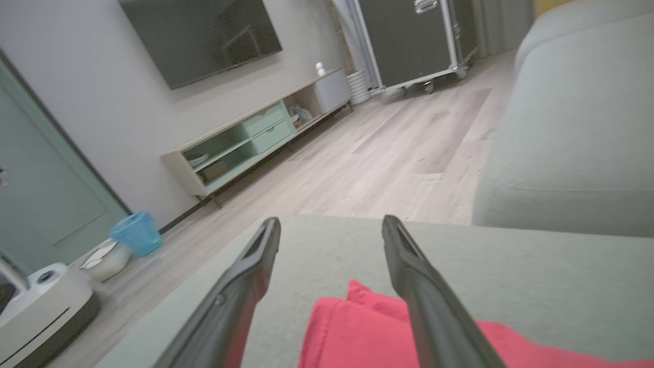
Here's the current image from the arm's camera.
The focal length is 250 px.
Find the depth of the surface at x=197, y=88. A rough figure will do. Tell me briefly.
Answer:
Along the camera's viewing axis, the surface at x=197, y=88 is 203 centimetres out.
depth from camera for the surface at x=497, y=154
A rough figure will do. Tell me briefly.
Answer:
The surface at x=497, y=154 appears at a camera distance of 47 centimetres.
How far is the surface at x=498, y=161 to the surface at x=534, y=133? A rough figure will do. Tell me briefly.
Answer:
Straight-line distance, the surface at x=498, y=161 to the surface at x=534, y=133: 8 centimetres.
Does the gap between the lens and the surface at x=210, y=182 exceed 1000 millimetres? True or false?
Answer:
True
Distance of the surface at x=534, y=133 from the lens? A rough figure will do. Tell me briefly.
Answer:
The surface at x=534, y=133 has a depth from the camera of 44 centimetres.
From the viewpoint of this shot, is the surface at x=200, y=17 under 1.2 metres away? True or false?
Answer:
False
